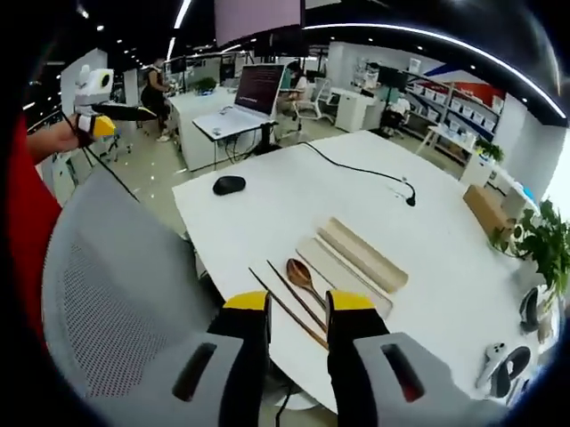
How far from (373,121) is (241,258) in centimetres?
467.7

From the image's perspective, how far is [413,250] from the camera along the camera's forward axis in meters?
0.41

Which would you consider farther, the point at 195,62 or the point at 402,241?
the point at 195,62

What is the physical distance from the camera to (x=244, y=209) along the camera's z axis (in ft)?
1.59

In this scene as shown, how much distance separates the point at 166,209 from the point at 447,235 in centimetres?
213.4

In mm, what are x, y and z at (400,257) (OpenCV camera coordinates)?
(259, 120, 396)

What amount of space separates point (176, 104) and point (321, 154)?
251.9 cm

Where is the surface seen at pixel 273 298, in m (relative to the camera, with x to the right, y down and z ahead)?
(-0.036, 0.164, 0.314)

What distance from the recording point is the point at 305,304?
0.31 meters

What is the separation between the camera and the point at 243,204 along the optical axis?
50.2 centimetres

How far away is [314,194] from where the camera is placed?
556 millimetres

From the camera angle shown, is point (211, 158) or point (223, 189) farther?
point (211, 158)

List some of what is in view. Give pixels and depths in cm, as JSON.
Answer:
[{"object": "table", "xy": [267, 200], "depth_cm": 51.9}, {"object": "case tray", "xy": [343, 271], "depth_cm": 36.3}, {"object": "spoon", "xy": [305, 277], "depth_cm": 33.7}, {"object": "lid", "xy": [363, 254], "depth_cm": 38.2}]

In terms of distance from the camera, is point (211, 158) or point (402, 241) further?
point (211, 158)

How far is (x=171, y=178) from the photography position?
79.14 inches

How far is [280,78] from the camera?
0.60 metres

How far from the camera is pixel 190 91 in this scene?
10.697 ft

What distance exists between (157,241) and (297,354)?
1.189 feet
